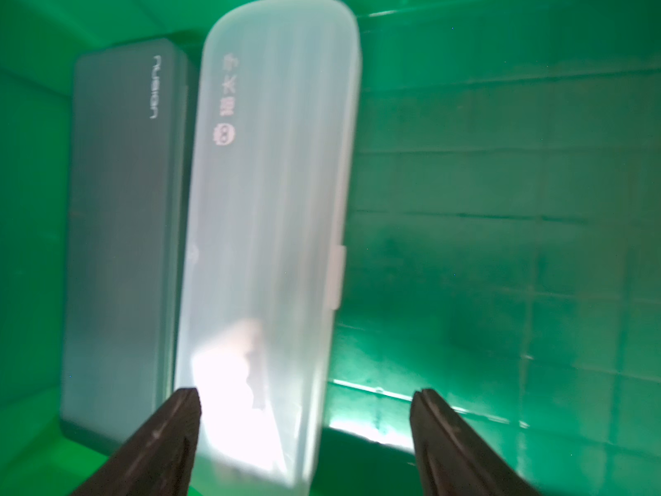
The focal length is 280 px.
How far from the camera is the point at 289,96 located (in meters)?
0.123

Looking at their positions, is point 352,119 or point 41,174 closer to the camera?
point 352,119

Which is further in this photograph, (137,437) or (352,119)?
(352,119)

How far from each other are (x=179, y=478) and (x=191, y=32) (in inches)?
7.39

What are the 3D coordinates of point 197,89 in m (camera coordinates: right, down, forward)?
(-0.069, -0.076, 0.139)

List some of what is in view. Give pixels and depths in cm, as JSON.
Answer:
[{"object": "dark green pencil case", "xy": [124, 236], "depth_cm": 13.9}, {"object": "translucent white pencil case", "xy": [266, 215], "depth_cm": 12.5}]

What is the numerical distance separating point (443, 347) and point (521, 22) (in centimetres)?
13.1

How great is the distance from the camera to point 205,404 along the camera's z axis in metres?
0.132

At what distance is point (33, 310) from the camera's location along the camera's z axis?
0.473 feet

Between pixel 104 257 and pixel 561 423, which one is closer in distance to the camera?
pixel 561 423

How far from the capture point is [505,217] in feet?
0.398

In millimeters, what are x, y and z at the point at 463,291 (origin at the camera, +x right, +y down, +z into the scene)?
(57, 18, 125)

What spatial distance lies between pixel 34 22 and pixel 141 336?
6.46 inches

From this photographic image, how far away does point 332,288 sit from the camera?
0.120 metres

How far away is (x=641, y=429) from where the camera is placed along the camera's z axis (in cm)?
11.1

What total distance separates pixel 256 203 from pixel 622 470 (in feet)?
0.576

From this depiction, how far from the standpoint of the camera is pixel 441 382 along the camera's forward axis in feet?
0.415

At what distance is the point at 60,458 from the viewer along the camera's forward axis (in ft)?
0.457
